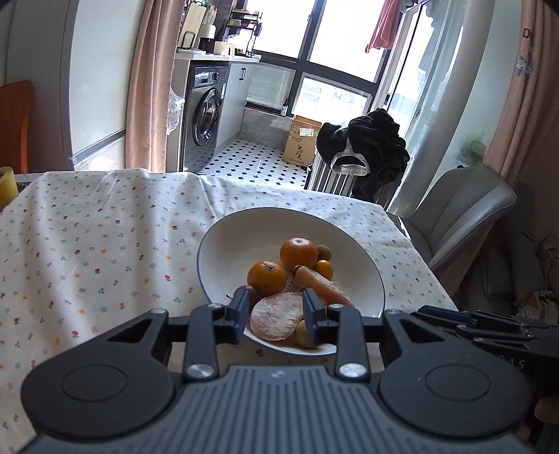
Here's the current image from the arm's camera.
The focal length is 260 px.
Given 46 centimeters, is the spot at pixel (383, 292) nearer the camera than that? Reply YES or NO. YES.
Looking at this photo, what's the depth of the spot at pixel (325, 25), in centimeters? 194.2 centimeters.
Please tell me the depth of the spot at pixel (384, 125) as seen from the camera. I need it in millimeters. 1073 millimeters.
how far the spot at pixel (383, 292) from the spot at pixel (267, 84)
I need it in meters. 2.758 meters.
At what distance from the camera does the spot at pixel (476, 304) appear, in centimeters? 97.2 centimeters.
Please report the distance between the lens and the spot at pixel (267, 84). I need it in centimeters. 246.5 centimeters.
